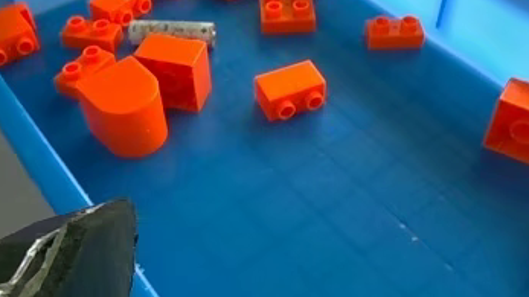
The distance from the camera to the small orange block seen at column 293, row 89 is 0.288 metres.
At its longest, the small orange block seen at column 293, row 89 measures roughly 0.033 metres.
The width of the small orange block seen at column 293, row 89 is 0.023 metres.
